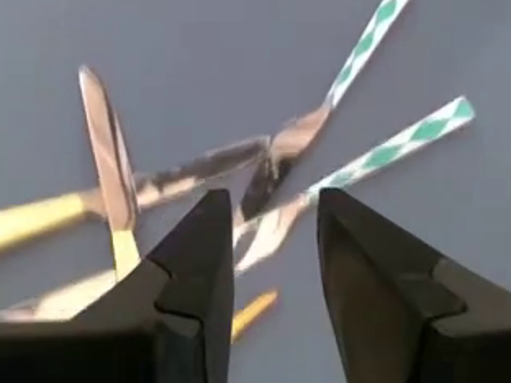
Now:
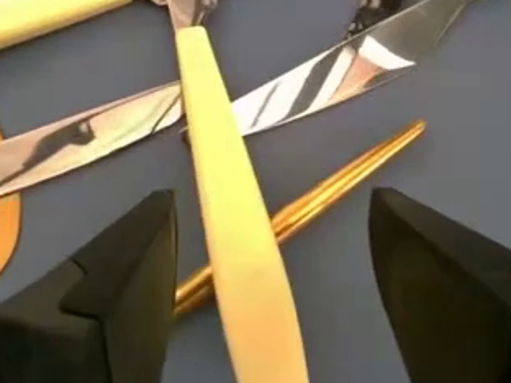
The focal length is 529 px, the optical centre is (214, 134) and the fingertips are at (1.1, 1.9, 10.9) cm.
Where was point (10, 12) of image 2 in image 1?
[0, 227]
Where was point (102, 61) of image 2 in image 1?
[62, 256]
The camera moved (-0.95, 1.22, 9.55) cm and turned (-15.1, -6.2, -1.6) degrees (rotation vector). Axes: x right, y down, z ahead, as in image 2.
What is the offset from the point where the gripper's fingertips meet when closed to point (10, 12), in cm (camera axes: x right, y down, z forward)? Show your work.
In image 1: (0, 227)
Lens distortion: small
With the camera's turn undone = (0, 227) rotated by (15.1, 6.2, 1.6) degrees = (66, 81)
Shift in y = 81 - 12 = 69 px
Pixels from centre = 81 - 134 = -53 px
Depth = (focal length · move down - pixels from centre · move ahead) / shift = (529 · 1.22 - (-53) · 9.55) / 69 = (645.38 - (-506.15)) / 69 = 1151.53 / 69 = 16.7 cm
Right of the camera = (x - centre x) · depth / focal length = (10 - 214) · 16.7 / 529 = -6.4 cm
Down from the camera = (y - centre y) · depth / focal length = (12 - 134) · 16.7 / 529 = -3.9 cm
Offset = (right, down, depth) - fingertips = (-6.4, -3.9, 16.7) - (1.1, 1.9, 10.9) = (-7.5, -5.8, 5.8) cm
Between the fingers? no
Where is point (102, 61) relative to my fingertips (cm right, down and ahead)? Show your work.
In image 1: (62, 256)
Lens distortion: small
With the camera's turn undone = (62, 256) rotated by (15.1, 6.2, 1.6) degrees = (124, 110)
Shift in y = 110 - 61 = 49 px
Pixels from centre = 110 - 134 = -24 px
Depth = (focal length · move down - pixels from centre · move ahead) / shift = (529 · 1.22 - (-24) · 9.55) / 49 = (645.38 - (-229.2)) / 49 = 874.58 / 49 = 17.8 cm
Right of the camera = (x - centre x) · depth / focal length = (102 - 214) · 17.8 / 529 = -3.8 cm
Down from the camera = (y - centre y) · depth / focal length = (61 - 134) · 17.8 / 529 = -2.5 cm
Offset = (right, down, depth) - fingertips = (-3.8, -2.5, 17.8) - (1.1, 1.9, 10.9) = (-4.9, -4.4, 6.9) cm
Between the fingers? no
